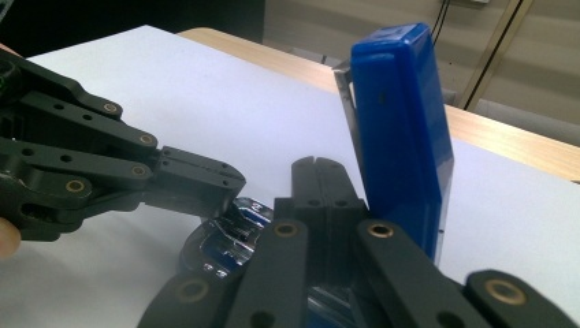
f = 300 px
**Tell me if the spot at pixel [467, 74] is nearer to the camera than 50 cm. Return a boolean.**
False

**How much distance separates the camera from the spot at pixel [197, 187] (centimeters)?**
13.1 cm.

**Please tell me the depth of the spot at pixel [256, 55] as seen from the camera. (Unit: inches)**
16.6 in.

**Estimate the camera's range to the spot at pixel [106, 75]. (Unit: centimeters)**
31.2 cm.

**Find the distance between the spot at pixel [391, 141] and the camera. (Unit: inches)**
2.9 in.

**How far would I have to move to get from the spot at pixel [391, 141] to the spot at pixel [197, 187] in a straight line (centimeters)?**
8.9 cm.

